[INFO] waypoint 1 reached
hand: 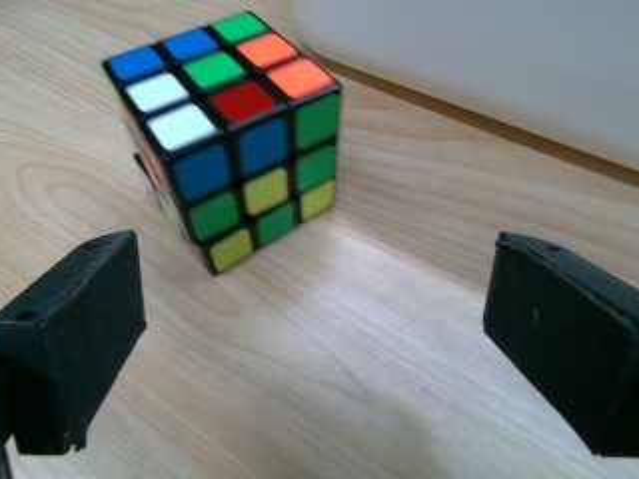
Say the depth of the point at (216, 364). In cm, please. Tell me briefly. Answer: Somewhere near 13.3 centimetres.
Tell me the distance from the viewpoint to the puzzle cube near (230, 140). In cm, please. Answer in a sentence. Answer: It's 11.4 centimetres away.
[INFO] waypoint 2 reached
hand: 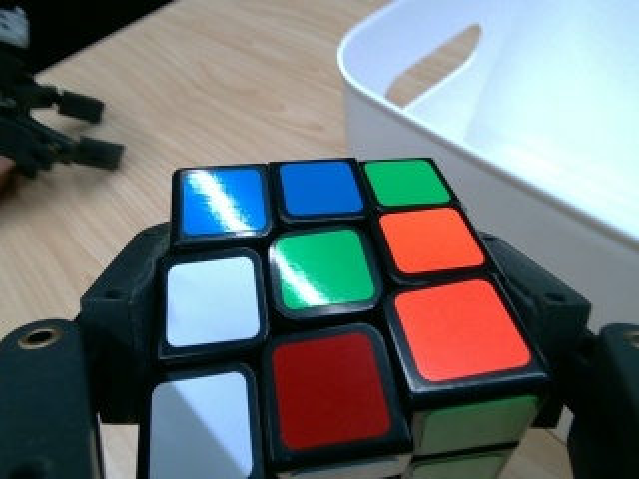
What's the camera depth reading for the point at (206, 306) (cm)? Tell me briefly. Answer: 7.3 centimetres.
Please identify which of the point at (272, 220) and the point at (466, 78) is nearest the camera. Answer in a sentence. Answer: The point at (272, 220) is nearer the lens.
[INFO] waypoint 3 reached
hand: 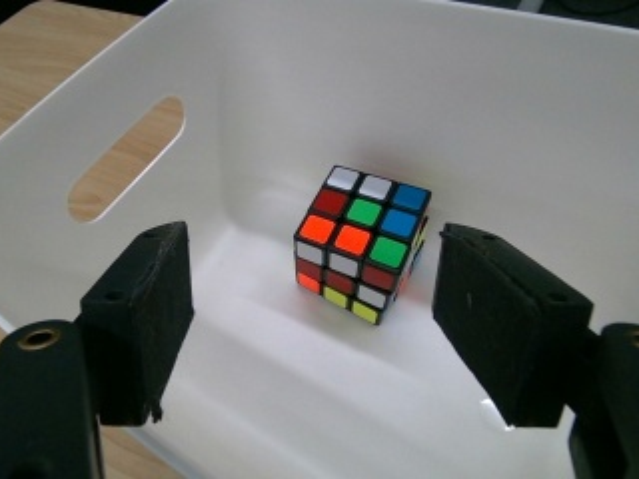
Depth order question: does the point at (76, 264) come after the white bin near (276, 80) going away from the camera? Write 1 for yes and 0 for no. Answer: 0
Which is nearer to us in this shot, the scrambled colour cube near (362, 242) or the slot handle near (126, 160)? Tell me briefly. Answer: the scrambled colour cube
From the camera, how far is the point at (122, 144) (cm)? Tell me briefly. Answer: 36.4 centimetres, roughly.
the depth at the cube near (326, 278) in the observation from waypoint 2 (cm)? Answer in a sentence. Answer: It's roughly 7.9 centimetres from the lens.
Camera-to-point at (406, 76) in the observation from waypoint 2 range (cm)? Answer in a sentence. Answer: I'd say 40.7 centimetres.
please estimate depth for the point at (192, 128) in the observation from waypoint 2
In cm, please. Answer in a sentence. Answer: The point at (192, 128) in the observation from waypoint 2 sits about 39.3 centimetres away.
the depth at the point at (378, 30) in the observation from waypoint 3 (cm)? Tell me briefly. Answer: Roughly 19.6 centimetres from the viewpoint.
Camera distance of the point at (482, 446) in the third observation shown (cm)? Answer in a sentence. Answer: It's roughly 21.8 centimetres from the lens.
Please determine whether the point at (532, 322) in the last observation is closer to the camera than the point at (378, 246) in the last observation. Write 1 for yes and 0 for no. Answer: 1
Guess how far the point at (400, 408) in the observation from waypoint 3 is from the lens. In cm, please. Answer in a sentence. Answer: I'd say 23.0 centimetres.
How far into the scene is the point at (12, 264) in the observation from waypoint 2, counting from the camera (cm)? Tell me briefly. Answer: Close to 31.3 centimetres.
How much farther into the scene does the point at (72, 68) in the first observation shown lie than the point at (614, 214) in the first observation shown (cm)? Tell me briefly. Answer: Just about 5.3 centimetres.
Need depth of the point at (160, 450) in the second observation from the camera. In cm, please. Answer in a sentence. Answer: The depth is 5.9 centimetres.
